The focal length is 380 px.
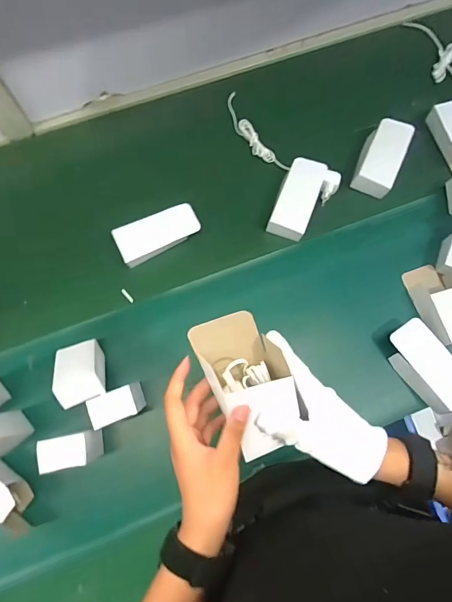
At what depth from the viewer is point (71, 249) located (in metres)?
0.790

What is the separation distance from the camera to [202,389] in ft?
1.256

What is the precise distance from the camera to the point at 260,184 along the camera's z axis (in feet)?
2.494

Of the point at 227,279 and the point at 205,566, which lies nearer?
the point at 205,566

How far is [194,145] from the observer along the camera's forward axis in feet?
2.614

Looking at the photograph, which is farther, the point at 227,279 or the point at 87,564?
the point at 87,564

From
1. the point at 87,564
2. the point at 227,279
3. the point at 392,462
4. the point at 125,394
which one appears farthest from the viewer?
the point at 87,564

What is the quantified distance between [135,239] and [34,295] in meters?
0.248

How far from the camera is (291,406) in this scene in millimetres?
368

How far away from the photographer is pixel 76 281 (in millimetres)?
792

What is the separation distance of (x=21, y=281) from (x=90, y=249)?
0.480ft

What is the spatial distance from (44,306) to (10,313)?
60 millimetres

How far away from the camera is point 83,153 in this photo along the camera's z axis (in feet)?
2.579

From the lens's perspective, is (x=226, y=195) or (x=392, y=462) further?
(x=226, y=195)

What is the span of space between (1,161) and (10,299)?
25.7cm

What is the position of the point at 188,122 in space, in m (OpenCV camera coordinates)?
(-0.077, -0.369, 0.788)

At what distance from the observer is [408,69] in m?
0.825

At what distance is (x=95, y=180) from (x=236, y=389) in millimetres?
619

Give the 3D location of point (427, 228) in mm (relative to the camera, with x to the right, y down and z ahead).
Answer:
(390, -140, 738)

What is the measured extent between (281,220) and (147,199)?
0.315 m

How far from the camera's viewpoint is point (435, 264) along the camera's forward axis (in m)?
0.716

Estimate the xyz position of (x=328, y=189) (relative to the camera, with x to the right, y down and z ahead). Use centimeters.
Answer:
(18.8, -20.5, 70.0)

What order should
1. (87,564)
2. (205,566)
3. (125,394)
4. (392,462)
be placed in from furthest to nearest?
(87,564)
(125,394)
(392,462)
(205,566)
